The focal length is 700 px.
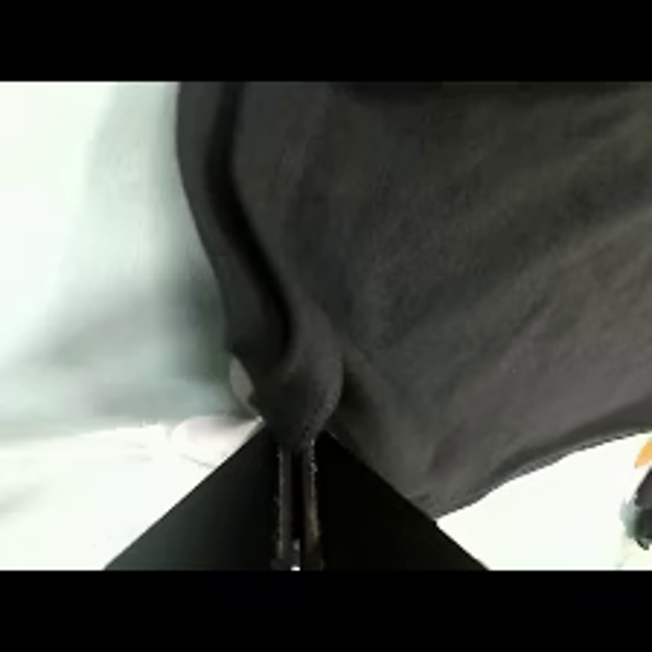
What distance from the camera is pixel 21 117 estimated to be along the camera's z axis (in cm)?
10.6

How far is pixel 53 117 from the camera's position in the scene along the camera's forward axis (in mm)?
109

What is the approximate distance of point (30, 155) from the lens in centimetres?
11.0

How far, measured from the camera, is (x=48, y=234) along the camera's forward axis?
0.119 meters
